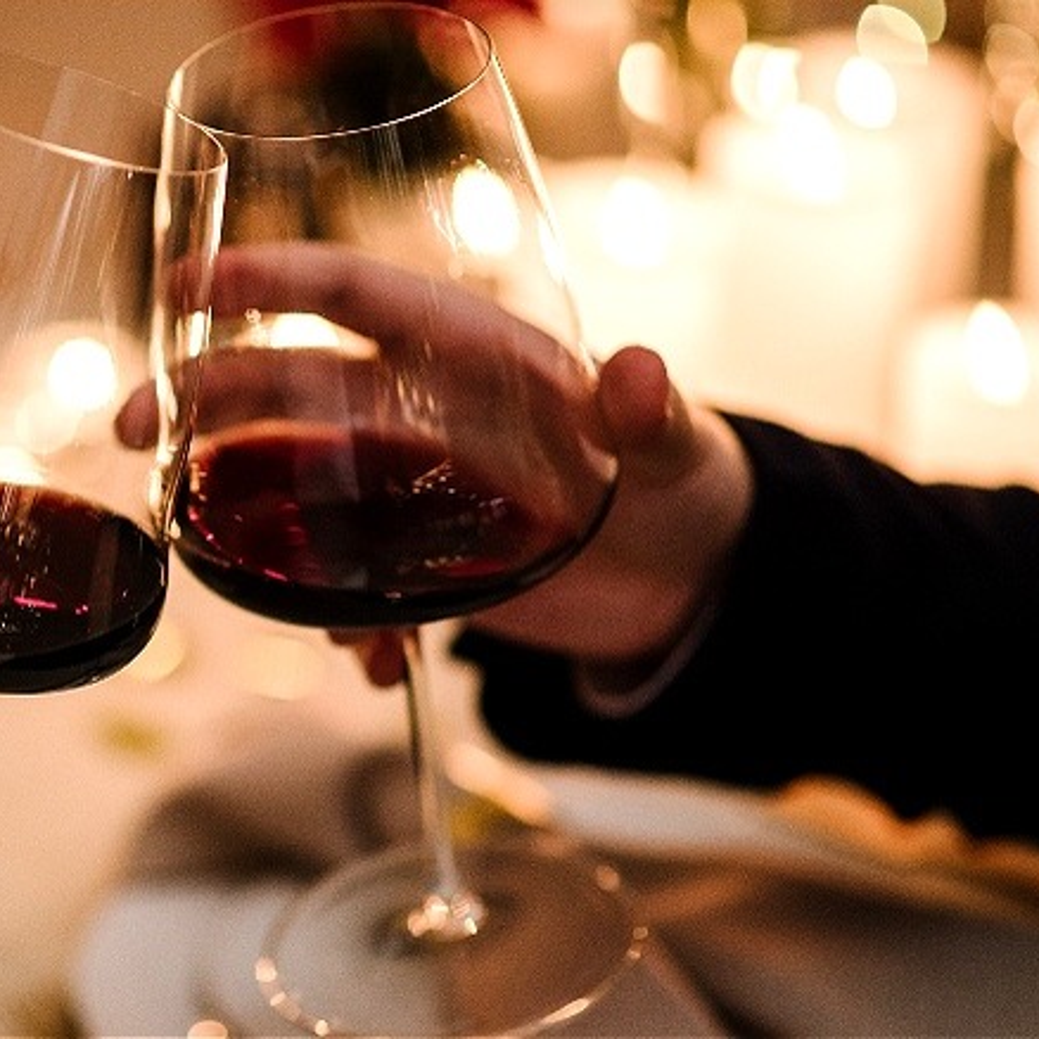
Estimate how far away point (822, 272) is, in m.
1.484
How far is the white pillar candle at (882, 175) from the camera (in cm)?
162.8
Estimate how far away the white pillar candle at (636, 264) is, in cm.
139.3
